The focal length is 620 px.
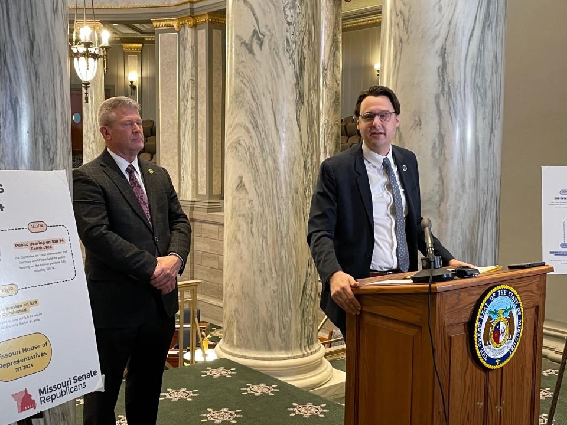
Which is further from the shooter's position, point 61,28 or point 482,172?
point 482,172

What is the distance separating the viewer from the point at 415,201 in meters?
2.90

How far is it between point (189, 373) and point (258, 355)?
1.84 feet

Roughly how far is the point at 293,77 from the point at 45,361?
3.12 metres

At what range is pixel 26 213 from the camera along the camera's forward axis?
5.63ft

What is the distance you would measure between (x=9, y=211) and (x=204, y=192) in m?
10.1

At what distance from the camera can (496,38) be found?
11.5ft

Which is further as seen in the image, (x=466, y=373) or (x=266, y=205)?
(x=266, y=205)

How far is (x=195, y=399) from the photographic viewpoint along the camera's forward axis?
162 inches

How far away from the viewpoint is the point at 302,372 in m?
4.59

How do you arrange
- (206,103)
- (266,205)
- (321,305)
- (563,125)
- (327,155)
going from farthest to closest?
(206,103)
(327,155)
(563,125)
(266,205)
(321,305)

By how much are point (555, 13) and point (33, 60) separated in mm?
4707

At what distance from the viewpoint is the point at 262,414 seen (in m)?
3.87

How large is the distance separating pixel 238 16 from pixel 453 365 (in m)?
3.07

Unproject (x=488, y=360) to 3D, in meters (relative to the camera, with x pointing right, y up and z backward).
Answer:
(0.74, -0.54, -2.25)

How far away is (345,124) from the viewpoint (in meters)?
13.3

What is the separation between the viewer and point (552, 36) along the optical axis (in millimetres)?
5312

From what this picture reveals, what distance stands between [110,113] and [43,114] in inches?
39.3

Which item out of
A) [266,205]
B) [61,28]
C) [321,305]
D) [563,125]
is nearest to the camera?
[61,28]

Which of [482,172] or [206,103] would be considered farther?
[206,103]

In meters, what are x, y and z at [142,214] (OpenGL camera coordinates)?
(-0.69, -0.01, -3.01)

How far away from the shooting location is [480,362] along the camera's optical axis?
222 centimetres

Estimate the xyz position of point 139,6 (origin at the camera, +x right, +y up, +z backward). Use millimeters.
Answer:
(-2838, 4046, -12164)
